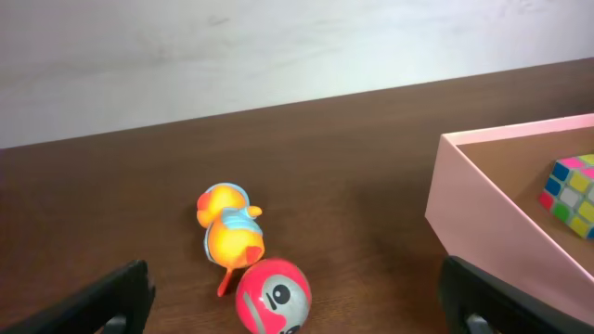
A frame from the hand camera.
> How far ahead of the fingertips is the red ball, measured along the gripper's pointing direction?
80 millimeters
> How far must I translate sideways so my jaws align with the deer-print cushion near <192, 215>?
not in view
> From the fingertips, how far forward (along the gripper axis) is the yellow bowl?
yellow bowl not visible
